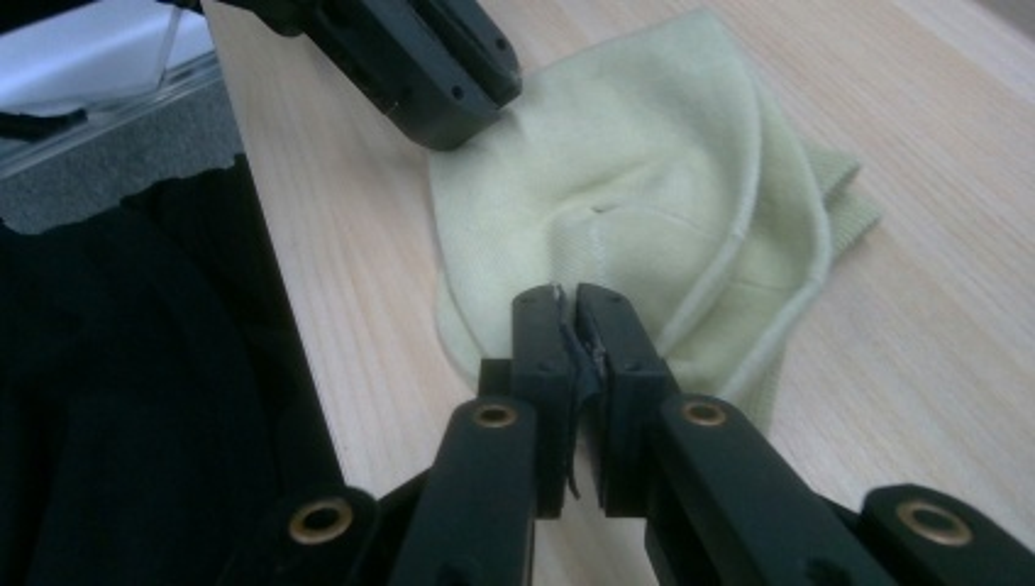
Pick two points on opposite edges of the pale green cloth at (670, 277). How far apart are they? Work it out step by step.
Physical span ~ 8.9 cm
Edges: (508, 112), (773, 382)
Apparent span = sqrt((773 - 508)**2 + (382 - 112)**2) = 378 px
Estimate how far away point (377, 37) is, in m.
0.111
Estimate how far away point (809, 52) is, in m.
0.152
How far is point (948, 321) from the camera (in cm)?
11.6
